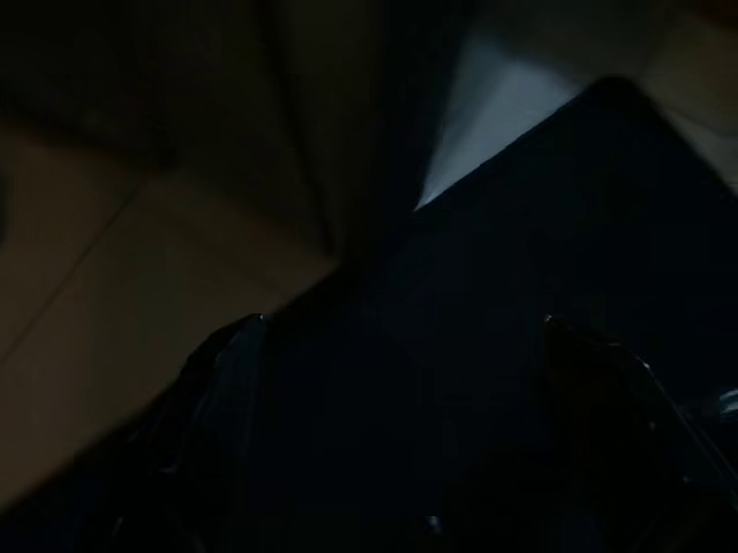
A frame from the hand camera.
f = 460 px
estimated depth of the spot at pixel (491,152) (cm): 69.6
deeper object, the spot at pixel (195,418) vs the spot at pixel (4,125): spot at pixel (4,125)
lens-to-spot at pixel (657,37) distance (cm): 81.3
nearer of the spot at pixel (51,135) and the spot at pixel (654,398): spot at pixel (654,398)
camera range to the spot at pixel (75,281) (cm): 69.5
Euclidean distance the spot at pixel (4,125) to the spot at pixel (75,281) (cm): 35.6
